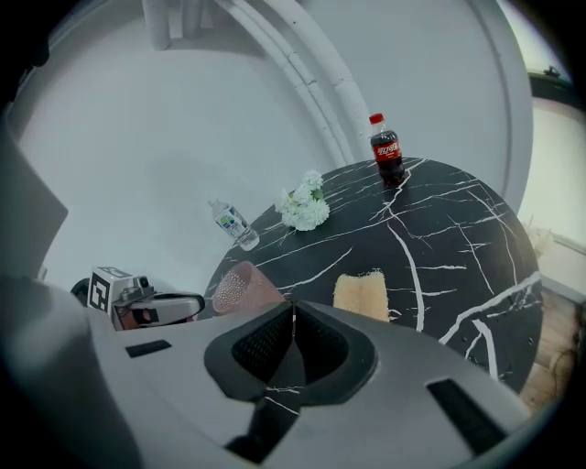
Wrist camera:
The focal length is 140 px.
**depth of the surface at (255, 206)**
77.6 cm.

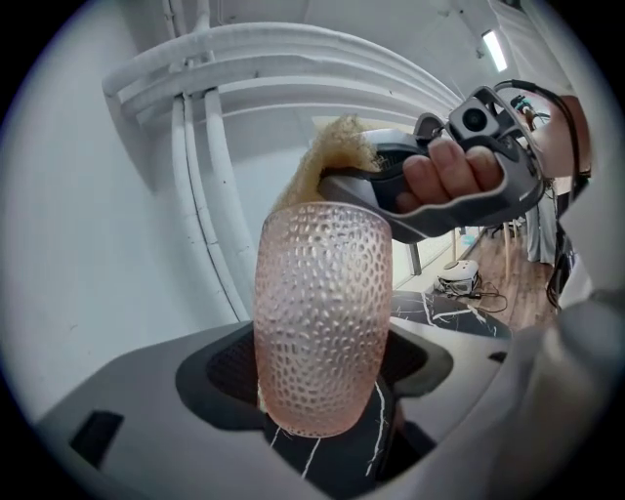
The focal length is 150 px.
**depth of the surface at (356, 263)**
7.4 cm.

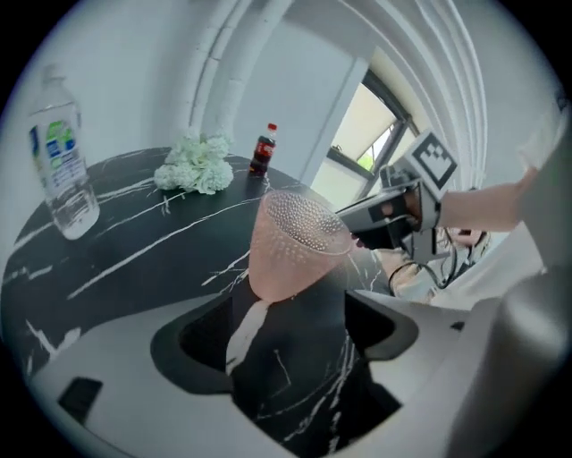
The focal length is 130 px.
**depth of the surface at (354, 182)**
147.1 cm.

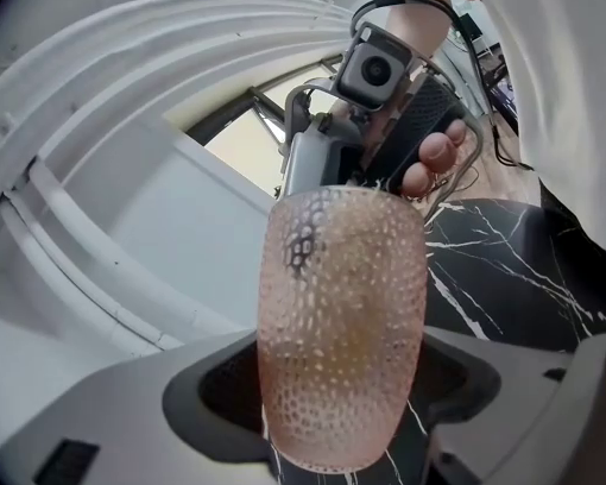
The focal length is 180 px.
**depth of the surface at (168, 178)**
74.1 cm.

